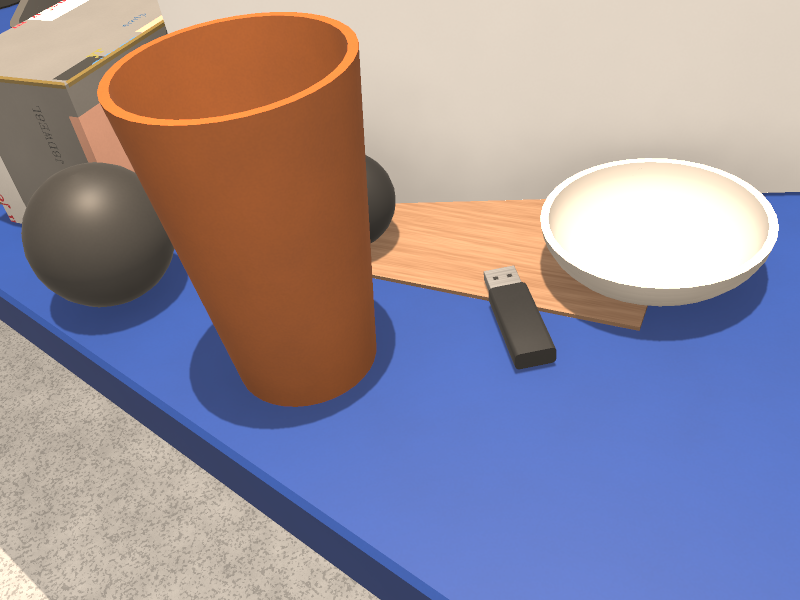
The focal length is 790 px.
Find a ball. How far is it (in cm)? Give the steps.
Pixel: (95, 236)
Edge pixels: (58, 172), (125, 302)
Apparent span = sqrt((125 - 58)^2 + (302 - 172)^2) = 146 px
Physical span ≈ 5.4 cm
Depth = focal length * physical span / apparent span = 790 * 5.4 / 146 = 29.2 cm
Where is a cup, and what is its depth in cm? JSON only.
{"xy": [261, 189], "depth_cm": 20.4}
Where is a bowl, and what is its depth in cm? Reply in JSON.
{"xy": [658, 230], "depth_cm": 30.9}
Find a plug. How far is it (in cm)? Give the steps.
Pixel: (519, 319)
Edge pixels: (498, 325), (537, 309)
Apparent span = sqrt((537 - 498)^2 + (325 - 309)^2) = 42 px
Physical span ≈ 1.5 cm
Depth = focal length * physical span / apparent span = 790 * 1.5 / 42 = 28.2 cm
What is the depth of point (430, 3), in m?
0.293
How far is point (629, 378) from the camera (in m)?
0.260
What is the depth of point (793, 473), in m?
0.225
